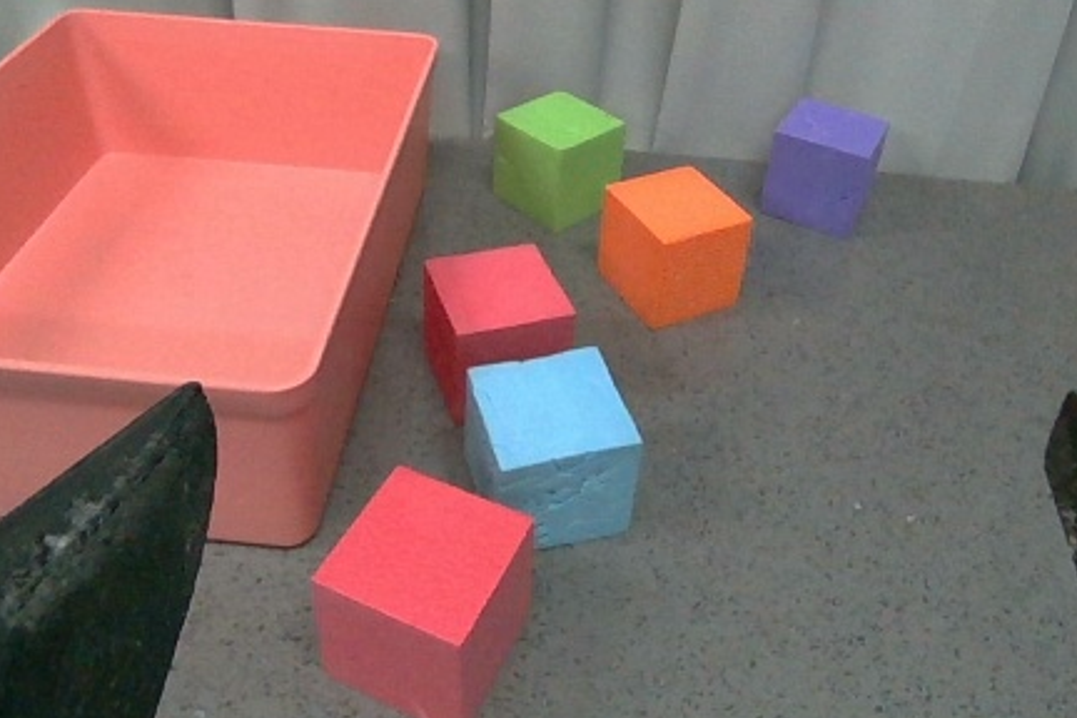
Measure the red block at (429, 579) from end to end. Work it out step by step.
True size ≈ 8.0 cm
Opposite edges: (372, 695), (472, 494)
Apparent size = √((472 - 372)² + (695 - 494)²) = 225 px
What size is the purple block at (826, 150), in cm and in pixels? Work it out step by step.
True size ≈ 7.8 cm
Opposite edges: (805, 224), (838, 109)
Apparent size = √((838 - 805)² + (224 - 109)²) = 120 px
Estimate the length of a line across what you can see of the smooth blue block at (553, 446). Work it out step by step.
True size ≈ 7.9 cm
Opposite edges: (538, 361), (570, 542)
Apparent size = √((570 - 538)² + (542 - 361)²) = 184 px
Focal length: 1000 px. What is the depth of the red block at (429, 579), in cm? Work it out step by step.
Distance = focal length · true size / apparent size = 1000 · 8.0 / 225 = 35.6 cm
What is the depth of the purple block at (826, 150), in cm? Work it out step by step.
Distance = focal length · true size / apparent size = 1000 · 7.8 / 120 = 65.0 cm
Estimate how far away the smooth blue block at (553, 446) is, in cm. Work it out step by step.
Distance = focal length · true size / apparent size = 1000 · 7.9 / 184 = 42.9 cm
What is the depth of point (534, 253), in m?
0.510
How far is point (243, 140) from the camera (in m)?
0.666
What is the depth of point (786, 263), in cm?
62.1
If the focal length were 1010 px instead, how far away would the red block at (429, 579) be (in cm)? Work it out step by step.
Distance = focal length · true size / apparent size = 1010 · 8.0 / 225 = 35.9 cm
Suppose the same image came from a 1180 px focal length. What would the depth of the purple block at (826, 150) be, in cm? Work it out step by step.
Distance = focal length · true size / apparent size = 1180 · 7.8 / 120 = 76.7 cm
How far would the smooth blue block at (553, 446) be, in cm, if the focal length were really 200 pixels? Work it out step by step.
Distance = focal length · true size / apparent size = 200 · 7.9 / 184 = 8.6 cm
